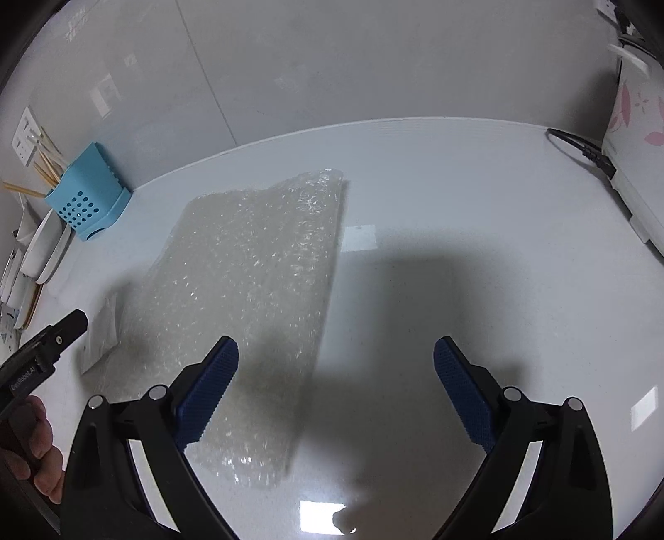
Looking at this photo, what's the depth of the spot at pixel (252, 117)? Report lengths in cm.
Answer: 26.2cm
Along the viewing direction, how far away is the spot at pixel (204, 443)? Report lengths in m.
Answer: 0.115m
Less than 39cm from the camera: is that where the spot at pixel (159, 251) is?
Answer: yes
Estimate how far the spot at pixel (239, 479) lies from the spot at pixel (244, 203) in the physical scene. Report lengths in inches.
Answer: 8.4in
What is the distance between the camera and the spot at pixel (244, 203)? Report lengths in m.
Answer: 0.215m
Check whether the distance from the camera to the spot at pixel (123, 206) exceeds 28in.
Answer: no
